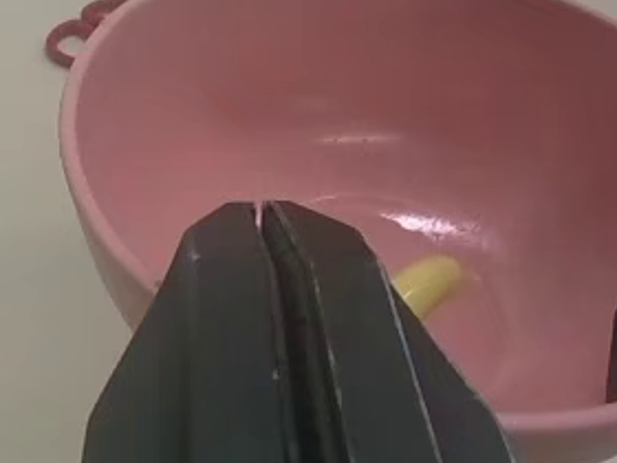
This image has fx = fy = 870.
How far is the surface at column 380, row 84 from where the picture was taken (cm)?
22.9

Quick one: depth of the surface at column 452, row 230 (cm)?
23.2

What distance is the surface at column 455, row 166 from the camera at (cm)?
23.6

